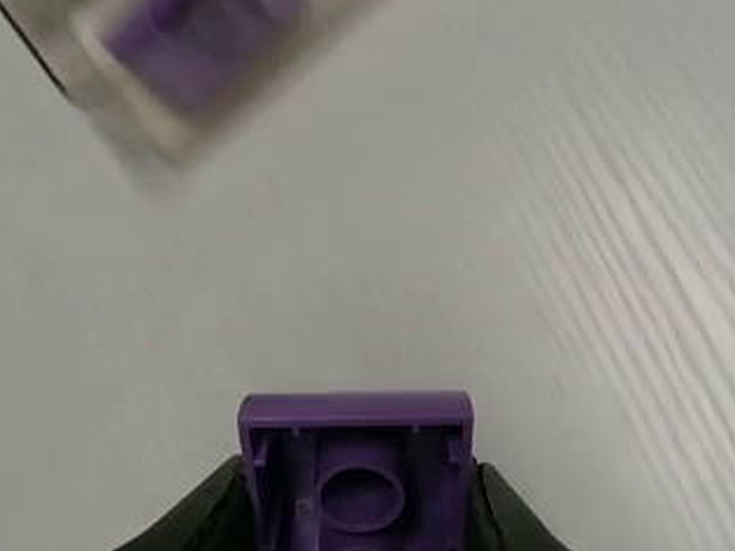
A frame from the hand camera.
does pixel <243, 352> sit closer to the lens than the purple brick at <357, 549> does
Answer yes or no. no
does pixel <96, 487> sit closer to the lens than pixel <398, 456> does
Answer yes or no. no
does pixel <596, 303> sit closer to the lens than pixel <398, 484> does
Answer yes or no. no
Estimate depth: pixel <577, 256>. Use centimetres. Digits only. 28.2
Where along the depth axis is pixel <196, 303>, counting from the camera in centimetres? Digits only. 31.2
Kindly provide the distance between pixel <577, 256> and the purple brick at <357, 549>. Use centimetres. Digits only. 17.1
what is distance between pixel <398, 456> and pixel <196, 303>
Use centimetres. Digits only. 19.3
